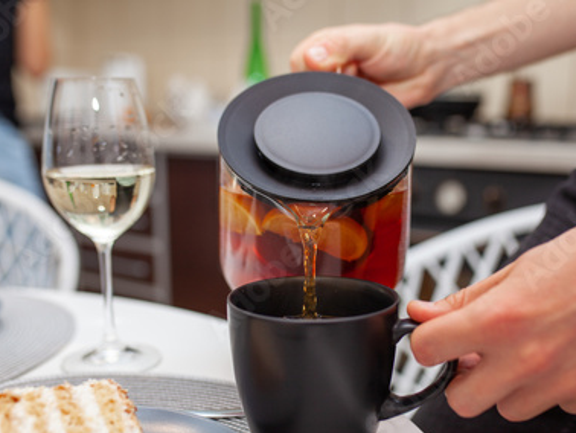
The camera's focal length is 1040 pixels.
The longest measurement of the wine glass is around 0.206m.
The span of the wine glass from edge to edge is 0.074m.
Going straight from the orange slice in teapot near (331, 235) to the black teapot lid near (317, 137) covers 0.067m.
Straight-line distance, the wine glass near (99, 188) to the black ceramic mug near (319, 366): 0.274m.
In the real world, the longest dimension of the orange slice in teapot near (331, 235) is about 0.069m.
Tip to tip, the black teapot lid measures about 0.122m.
